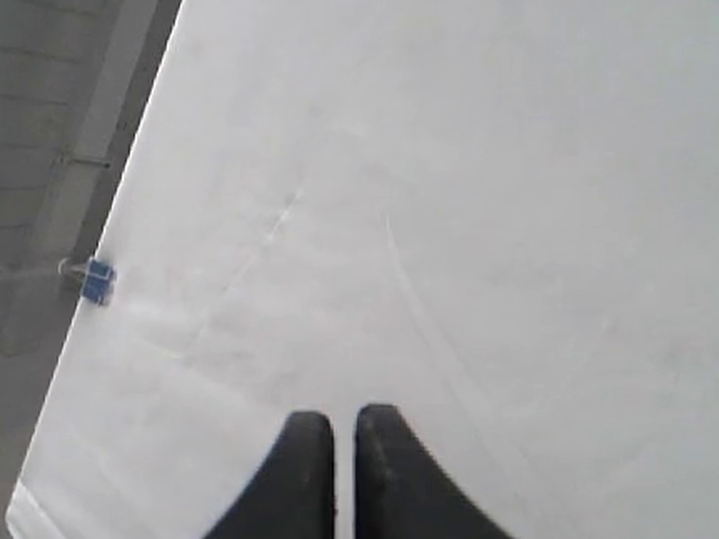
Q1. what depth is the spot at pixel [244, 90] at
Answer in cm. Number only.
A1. 93.9

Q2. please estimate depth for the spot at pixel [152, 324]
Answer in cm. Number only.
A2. 104.8

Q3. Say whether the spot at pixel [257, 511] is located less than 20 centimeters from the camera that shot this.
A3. Yes.

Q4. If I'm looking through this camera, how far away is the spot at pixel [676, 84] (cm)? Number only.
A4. 70.4

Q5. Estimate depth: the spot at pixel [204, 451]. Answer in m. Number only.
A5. 0.994

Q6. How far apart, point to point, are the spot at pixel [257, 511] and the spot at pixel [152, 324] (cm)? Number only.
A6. 99.7

